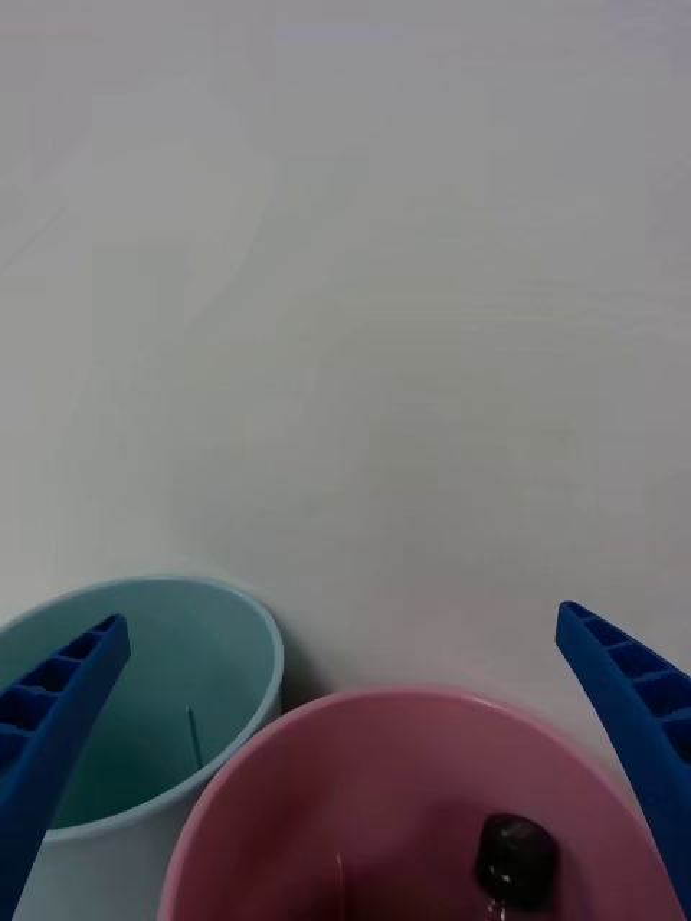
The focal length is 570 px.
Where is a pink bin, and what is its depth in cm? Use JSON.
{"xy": [359, 777], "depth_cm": 26.0}
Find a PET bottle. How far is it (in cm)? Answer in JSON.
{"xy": [516, 861], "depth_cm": 22.8}
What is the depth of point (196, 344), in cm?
28.6
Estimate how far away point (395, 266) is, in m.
0.214
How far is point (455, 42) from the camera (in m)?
0.177
